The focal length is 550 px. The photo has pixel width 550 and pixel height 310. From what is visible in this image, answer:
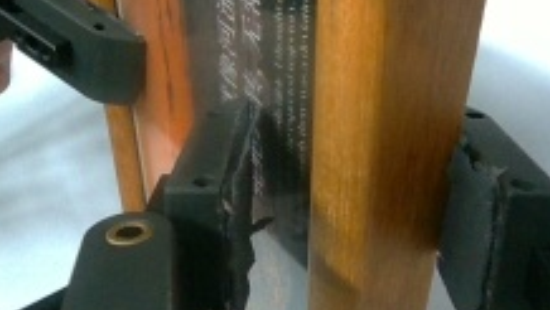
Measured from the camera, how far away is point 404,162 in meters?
0.076

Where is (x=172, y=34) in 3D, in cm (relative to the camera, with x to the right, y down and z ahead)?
(-2.2, -2.7, 11.9)

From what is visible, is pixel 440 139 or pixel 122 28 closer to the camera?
pixel 440 139

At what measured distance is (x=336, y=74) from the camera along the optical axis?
7.0 cm

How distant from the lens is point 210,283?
7.5 centimetres

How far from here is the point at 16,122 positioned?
1.187 ft

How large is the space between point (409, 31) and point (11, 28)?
12.3 cm

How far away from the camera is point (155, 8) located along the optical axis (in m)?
0.127

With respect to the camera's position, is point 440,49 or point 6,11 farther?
point 6,11

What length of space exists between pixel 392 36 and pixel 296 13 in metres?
0.017

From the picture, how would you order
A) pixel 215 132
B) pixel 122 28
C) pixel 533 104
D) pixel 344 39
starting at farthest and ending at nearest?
pixel 533 104, pixel 122 28, pixel 215 132, pixel 344 39

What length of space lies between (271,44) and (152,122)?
3.22 inches

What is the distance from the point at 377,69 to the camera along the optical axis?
0.067 meters

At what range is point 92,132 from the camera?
0.322 metres

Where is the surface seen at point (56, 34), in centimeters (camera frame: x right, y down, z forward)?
(-5.9, -3.3, 14.7)

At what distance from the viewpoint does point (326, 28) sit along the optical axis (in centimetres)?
6.9

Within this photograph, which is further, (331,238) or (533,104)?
(533,104)

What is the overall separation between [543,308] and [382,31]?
4.2cm

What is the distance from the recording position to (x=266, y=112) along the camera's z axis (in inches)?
3.56

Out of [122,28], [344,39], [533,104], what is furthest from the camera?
[533,104]

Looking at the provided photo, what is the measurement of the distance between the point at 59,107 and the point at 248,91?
0.957ft

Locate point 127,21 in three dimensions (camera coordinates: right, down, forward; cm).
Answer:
(-4.2, -3.8, 15.6)
